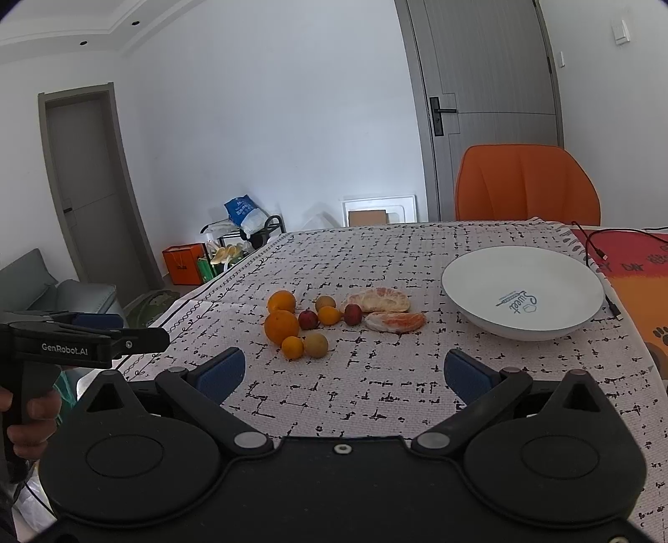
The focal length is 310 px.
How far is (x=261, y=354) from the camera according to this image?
34.5 cm

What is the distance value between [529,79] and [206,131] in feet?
7.292

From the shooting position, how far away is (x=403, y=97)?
1574 millimetres

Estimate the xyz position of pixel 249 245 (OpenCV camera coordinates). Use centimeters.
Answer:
(-66.7, -21.4, 215.5)

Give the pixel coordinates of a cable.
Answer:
(598, 252)

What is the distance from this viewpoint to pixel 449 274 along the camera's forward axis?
1.219 feet

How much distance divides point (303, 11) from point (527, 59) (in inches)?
54.99

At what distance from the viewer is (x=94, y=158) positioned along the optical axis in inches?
75.00

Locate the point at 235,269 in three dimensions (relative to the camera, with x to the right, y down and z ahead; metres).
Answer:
(-0.219, -0.012, 0.609)

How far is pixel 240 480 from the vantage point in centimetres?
4.4

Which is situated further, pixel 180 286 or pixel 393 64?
pixel 180 286

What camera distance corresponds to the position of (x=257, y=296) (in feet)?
1.563

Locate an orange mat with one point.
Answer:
(639,267)

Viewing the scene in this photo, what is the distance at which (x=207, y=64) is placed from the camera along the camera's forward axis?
1753 mm

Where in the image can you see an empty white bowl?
(523, 292)

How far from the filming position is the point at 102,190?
2.024m

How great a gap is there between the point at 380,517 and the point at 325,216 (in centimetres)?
208.5

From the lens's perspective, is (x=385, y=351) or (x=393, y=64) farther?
(x=393, y=64)

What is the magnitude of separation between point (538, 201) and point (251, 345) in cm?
87.2

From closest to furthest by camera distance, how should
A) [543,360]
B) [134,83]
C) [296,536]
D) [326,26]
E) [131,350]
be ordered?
[296,536] < [131,350] < [543,360] < [326,26] < [134,83]
